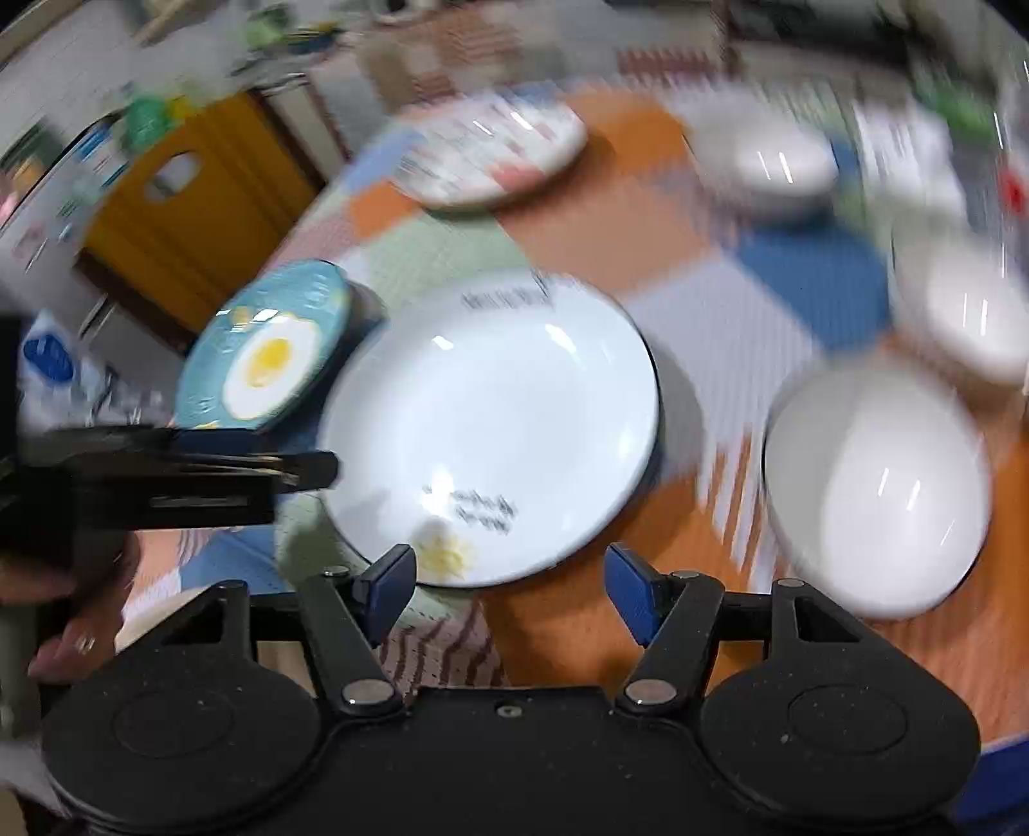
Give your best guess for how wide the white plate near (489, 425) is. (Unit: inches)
7.8 in

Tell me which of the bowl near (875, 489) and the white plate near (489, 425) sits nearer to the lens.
The bowl

